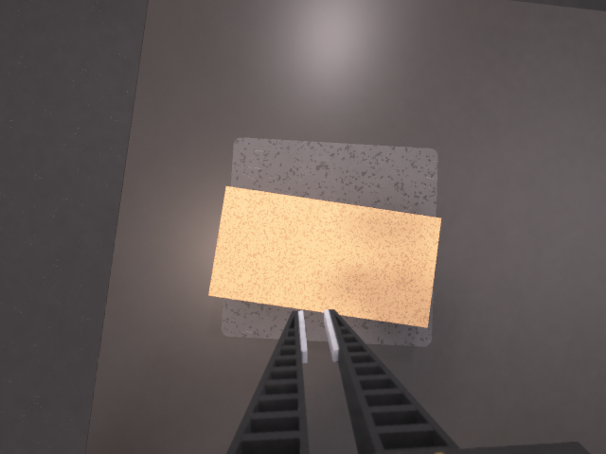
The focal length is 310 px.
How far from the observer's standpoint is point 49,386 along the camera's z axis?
1.050m

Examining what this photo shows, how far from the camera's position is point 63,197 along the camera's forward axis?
108.1 cm

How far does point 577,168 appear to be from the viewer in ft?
1.362

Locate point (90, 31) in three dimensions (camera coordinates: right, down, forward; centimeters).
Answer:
(-77.0, -70.8, 110.9)

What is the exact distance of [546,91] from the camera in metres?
0.420

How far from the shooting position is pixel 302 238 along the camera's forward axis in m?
0.353

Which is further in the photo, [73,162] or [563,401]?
[73,162]

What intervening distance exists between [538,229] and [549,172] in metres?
0.079

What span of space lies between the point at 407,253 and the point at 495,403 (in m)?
0.243

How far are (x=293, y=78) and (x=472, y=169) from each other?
272mm

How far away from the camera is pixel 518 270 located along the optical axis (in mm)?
408

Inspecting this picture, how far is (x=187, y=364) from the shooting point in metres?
0.397

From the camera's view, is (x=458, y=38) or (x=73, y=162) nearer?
(x=458, y=38)

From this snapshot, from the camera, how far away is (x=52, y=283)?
41.98 inches

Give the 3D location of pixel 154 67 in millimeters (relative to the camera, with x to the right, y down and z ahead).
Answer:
(-201, -216, 415)

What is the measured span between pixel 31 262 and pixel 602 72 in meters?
1.543

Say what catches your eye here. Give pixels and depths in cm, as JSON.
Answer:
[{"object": "box", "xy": [326, 256], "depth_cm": 35.2}]

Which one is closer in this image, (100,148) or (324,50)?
(324,50)
